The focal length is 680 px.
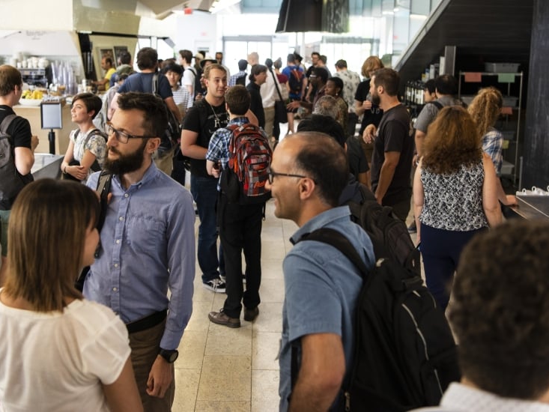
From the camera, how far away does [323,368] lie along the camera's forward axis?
1.77 metres

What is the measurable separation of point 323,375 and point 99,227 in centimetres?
116

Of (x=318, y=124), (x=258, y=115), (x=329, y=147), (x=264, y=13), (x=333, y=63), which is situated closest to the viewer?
(x=329, y=147)

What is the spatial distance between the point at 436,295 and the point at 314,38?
81.0ft

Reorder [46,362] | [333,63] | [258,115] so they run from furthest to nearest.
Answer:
[333,63]
[258,115]
[46,362]

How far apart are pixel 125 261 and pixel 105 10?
14366mm

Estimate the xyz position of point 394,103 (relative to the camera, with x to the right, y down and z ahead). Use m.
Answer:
(0.93, -0.79, 5.31)

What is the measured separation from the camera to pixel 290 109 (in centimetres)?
1087

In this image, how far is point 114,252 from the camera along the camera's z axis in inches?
96.7

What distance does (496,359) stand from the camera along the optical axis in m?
1.08

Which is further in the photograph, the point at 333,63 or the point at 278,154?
the point at 333,63

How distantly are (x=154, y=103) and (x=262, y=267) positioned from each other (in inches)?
151

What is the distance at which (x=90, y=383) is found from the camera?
5.70 feet

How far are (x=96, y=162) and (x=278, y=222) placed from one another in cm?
294

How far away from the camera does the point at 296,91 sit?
17557mm

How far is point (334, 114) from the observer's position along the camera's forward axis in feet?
19.1

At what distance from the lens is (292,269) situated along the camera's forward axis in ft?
6.12

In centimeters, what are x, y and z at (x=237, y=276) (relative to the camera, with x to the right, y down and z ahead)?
(-26, 50, 485)

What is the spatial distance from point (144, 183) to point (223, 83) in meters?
3.08

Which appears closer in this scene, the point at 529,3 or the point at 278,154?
the point at 278,154

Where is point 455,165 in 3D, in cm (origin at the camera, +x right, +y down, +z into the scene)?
(103, -23, 391)

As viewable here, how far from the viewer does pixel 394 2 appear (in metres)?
13.1

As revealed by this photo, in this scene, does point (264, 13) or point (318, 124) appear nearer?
point (318, 124)
